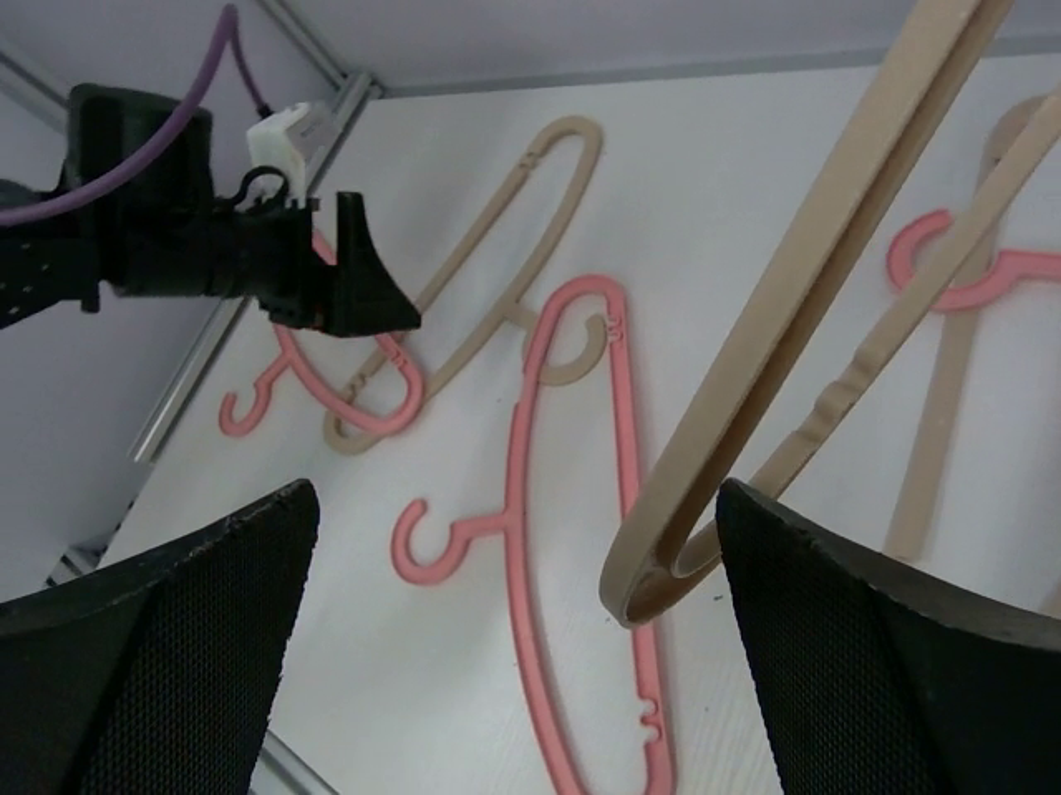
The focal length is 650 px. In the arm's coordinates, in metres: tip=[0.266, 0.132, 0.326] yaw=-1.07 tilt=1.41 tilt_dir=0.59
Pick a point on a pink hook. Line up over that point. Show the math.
Pink hook: pixel (1015, 264)
Where the gripper would land: (754, 664)
Error right in the image ≈ 0.202 m
Error up in the image ≈ 0.226 m
Image right, in the arm's axes = (cos(yaw), sin(yaw)) = (cos(-1.07), sin(-1.07)) = (0.480, -0.877)
Image up, in the arm's axes = (-sin(yaw), cos(yaw)) = (0.877, 0.480)
Move = error right * image right + error up * image up = 0.202 * (0.480, -0.877) + 0.226 * (0.877, 0.480) = (0.295, -0.069) m
New position = tip + move = (0.266, 0.132) + (0.295, -0.069) = (0.561, 0.063) m
Length of the move = sqrt(0.295^2 + (-0.069)^2) = 0.303 m
Lined up before the move (within 0.02 m)? 0.303 >= 0.02, so no
